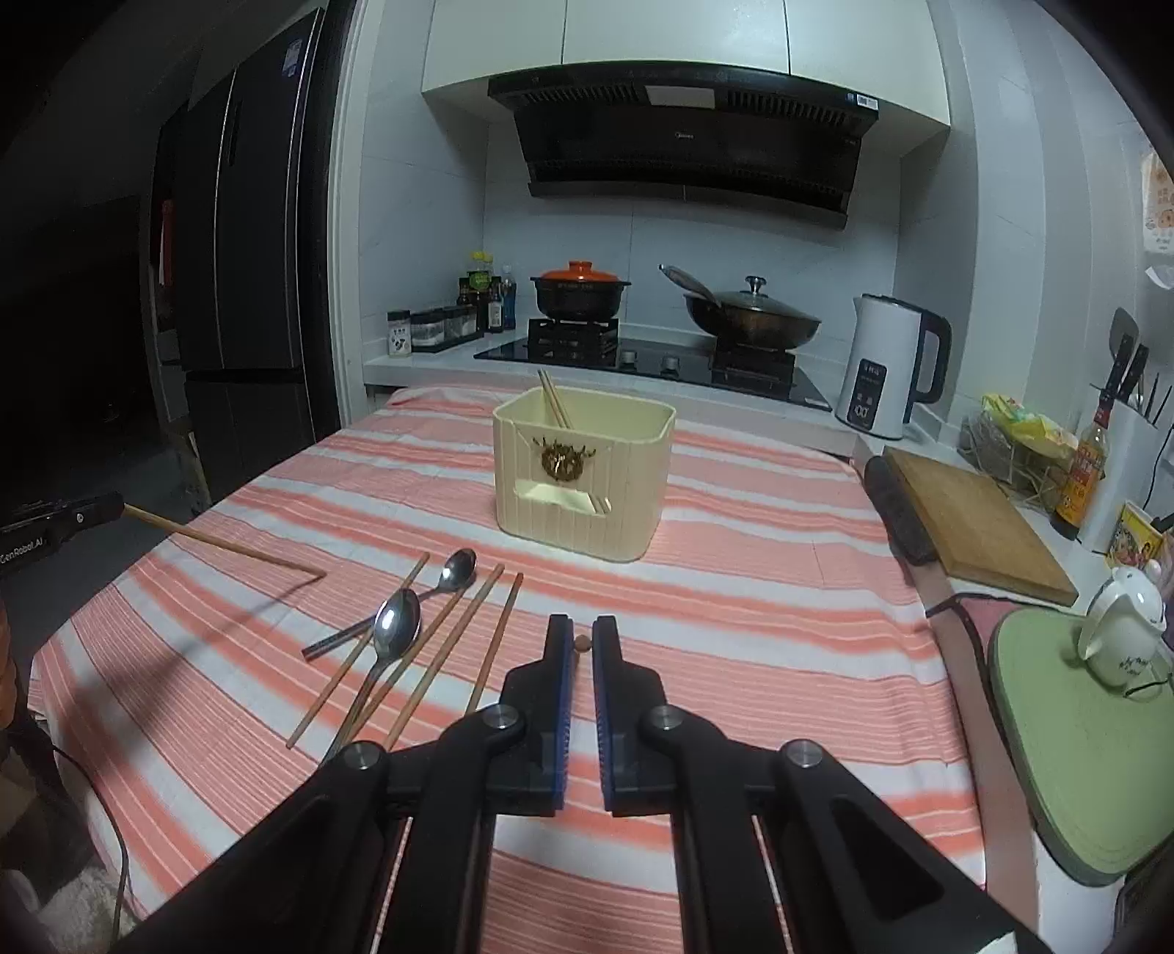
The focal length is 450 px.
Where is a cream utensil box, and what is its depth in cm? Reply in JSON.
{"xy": [584, 478], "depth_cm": 39.8}
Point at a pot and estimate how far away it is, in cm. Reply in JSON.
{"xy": [580, 290], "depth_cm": 94.3}
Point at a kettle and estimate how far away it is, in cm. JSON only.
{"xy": [888, 368], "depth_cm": 59.7}
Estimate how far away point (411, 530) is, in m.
0.45
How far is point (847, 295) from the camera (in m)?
1.01
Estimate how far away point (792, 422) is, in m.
0.70
